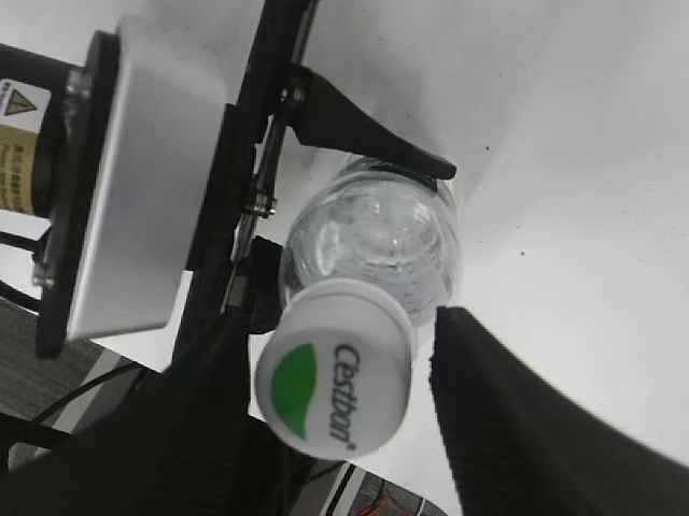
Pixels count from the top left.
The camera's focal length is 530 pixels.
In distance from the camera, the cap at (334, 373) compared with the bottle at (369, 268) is closer.
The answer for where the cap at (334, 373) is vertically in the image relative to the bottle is down.
